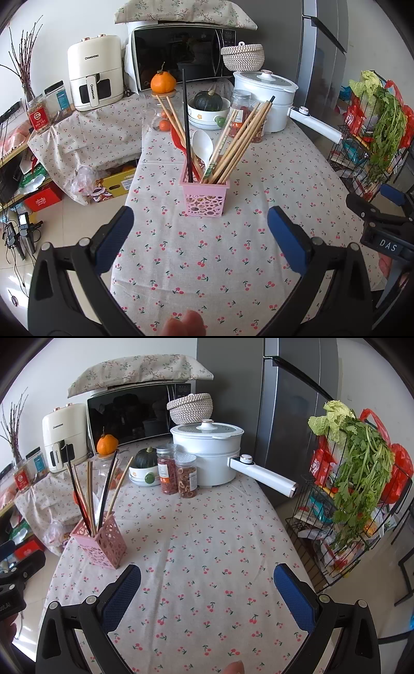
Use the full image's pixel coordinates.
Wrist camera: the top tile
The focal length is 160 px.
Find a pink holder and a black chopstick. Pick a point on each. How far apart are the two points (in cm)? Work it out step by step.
Pink holder: pixel (203, 198), depth ≈ 25.9 cm
Black chopstick: pixel (187, 129), depth ≈ 23.7 cm
Offset across the image ≈ 11.1 cm
Depth offset = 25.9 - 23.7 = 2.2 cm
Distance = √(offset across the image² + depth offset²) = √(11.1² + 2.2²) = 11.3 cm
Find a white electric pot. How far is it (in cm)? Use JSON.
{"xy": [266, 95], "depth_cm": 41.4}
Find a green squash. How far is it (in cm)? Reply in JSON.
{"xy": [209, 107], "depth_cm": 49.0}
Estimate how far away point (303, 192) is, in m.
0.33
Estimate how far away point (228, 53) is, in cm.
46.2
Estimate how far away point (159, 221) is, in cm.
29.0
